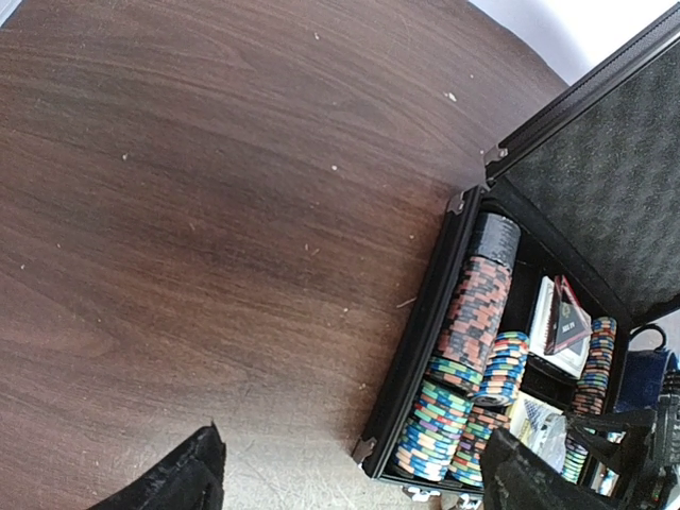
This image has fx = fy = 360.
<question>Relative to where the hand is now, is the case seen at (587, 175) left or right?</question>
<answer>right</answer>
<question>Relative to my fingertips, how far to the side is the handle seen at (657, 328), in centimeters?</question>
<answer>right by 34.8</answer>
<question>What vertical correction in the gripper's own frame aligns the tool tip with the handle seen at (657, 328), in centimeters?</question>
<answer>down by 10.3</answer>
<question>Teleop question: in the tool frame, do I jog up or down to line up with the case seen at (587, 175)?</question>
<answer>up</answer>
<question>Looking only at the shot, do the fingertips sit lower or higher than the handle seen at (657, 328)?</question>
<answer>lower</answer>
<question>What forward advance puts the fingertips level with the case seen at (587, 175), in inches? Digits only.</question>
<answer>6.5</answer>
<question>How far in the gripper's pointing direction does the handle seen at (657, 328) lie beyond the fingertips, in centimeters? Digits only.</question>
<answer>18.4</answer>
